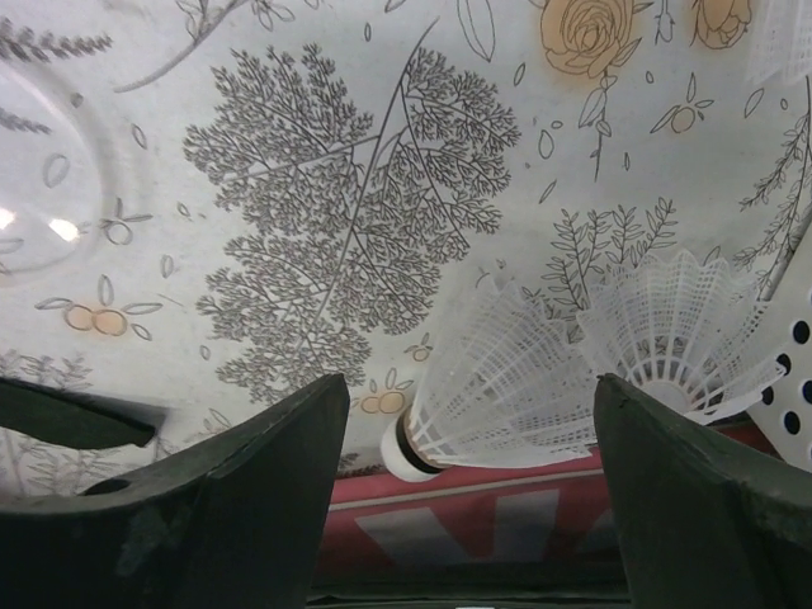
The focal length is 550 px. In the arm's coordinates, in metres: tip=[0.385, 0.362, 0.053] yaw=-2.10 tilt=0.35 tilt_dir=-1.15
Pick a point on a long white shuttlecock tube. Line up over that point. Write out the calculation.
Long white shuttlecock tube: at (807, 32)
Spot straight below the gripper: (441, 293)
Gap right in the picture ≈ 0.086 m
Gap up in the picture ≈ 0.081 m
Picture right, in the arm's axes = (cos(yaw), sin(yaw)) = (cos(-2.10), sin(-2.10)) = (-0.505, -0.863)
Picture up, in the arm's axes = (-sin(yaw), cos(yaw)) = (0.863, -0.505)
Move = gap right · picture right + gap up · picture up = 0.086 · (-0.505, -0.863) + 0.081 · (0.863, -0.505) = (0.026, -0.115) m
New position = tip + move = (0.385, 0.362) + (0.026, -0.115) = (0.411, 0.247) m
Distance to move = √(0.026² + (-0.115)²) = 0.118 m
Lined up to begin with (within 0.02 m)? 0.118 ≥ 0.02, so no
